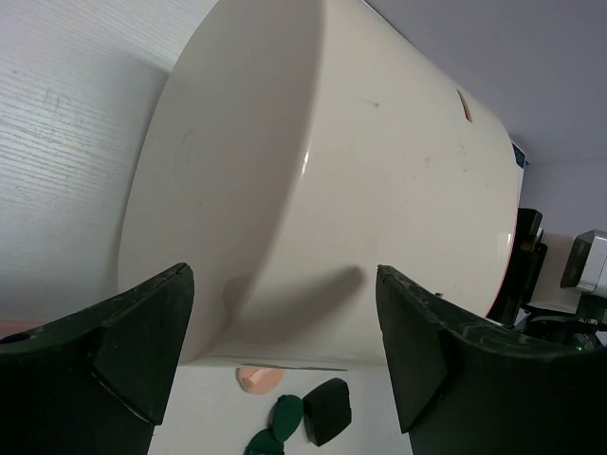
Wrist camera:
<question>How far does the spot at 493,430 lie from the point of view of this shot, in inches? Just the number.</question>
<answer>2.5</answer>
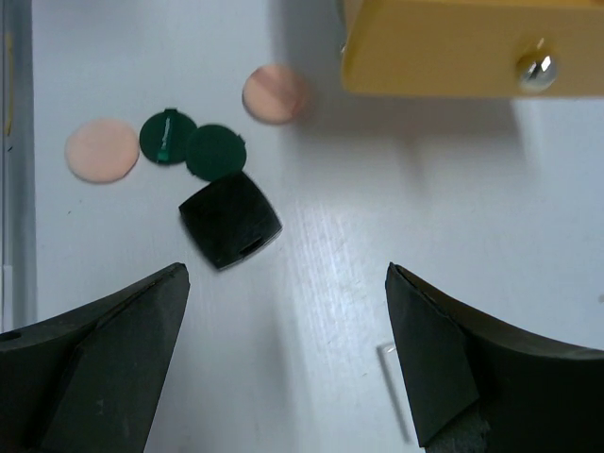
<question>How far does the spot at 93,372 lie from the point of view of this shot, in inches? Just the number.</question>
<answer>3.3</answer>
